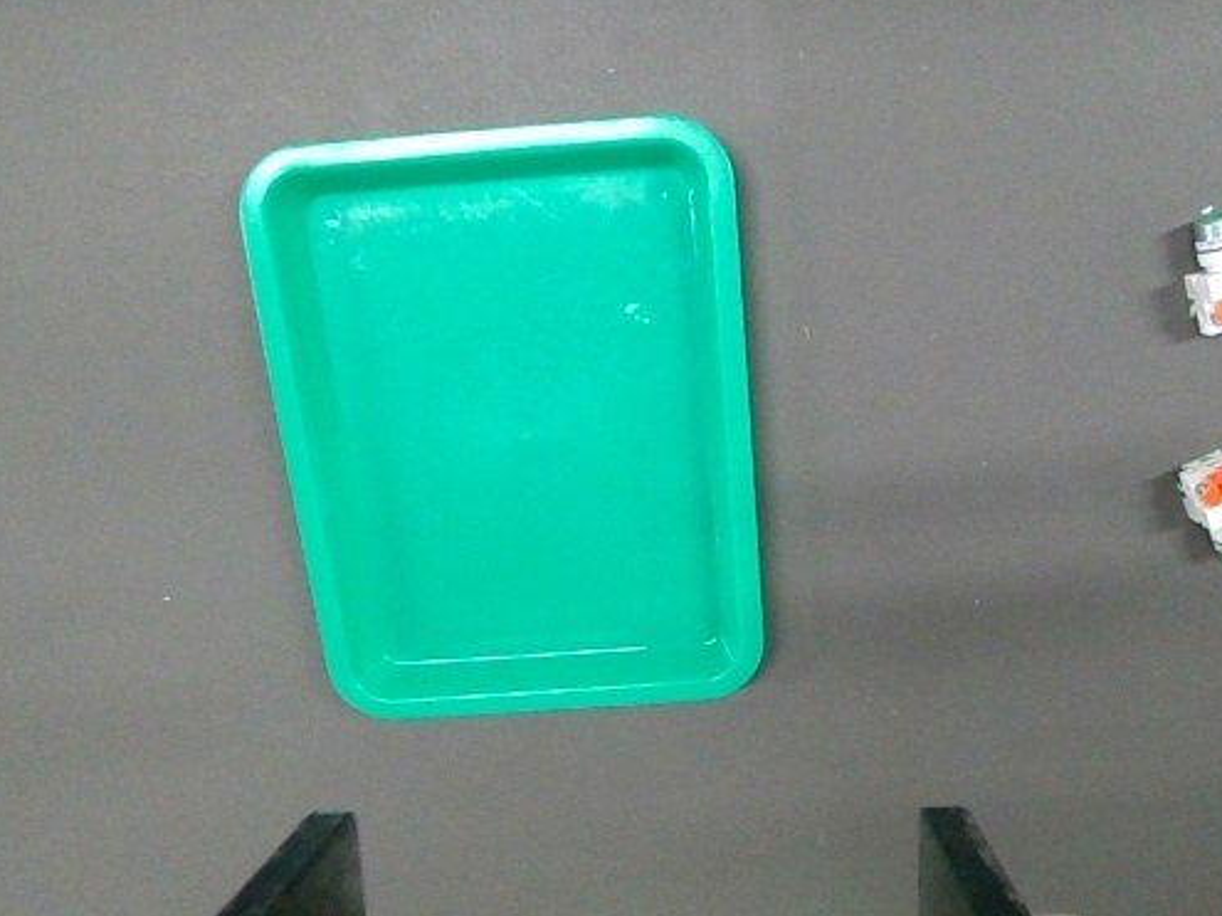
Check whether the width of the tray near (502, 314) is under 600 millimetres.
yes

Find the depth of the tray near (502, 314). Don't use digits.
five hundred forty-six millimetres

